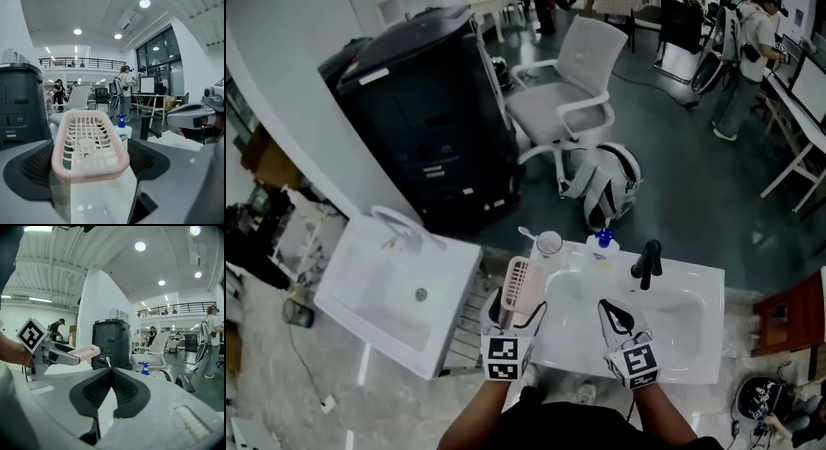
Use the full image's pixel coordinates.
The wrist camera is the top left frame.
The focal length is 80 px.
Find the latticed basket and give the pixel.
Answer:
(88, 146)

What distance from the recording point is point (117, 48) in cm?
545.2

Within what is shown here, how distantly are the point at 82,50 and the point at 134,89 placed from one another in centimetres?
496.2

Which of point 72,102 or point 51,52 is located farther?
point 51,52

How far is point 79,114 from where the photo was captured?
138 millimetres

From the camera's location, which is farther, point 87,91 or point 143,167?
point 87,91

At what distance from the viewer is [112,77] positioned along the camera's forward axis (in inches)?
228.28

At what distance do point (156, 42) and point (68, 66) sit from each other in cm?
571.8

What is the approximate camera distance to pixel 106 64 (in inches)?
211.57

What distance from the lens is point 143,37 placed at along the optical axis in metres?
3.861

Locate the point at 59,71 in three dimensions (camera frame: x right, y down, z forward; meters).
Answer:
(-3.195, -2.586, 4.060)

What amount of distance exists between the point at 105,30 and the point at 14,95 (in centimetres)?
579.7

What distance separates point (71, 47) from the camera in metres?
4.099

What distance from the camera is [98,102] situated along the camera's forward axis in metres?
3.007

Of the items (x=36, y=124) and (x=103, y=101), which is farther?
(x=103, y=101)

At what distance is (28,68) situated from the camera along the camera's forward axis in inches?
14.51

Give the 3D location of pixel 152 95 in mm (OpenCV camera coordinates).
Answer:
(926, -356, 1823)

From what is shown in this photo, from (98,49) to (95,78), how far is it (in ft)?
7.379
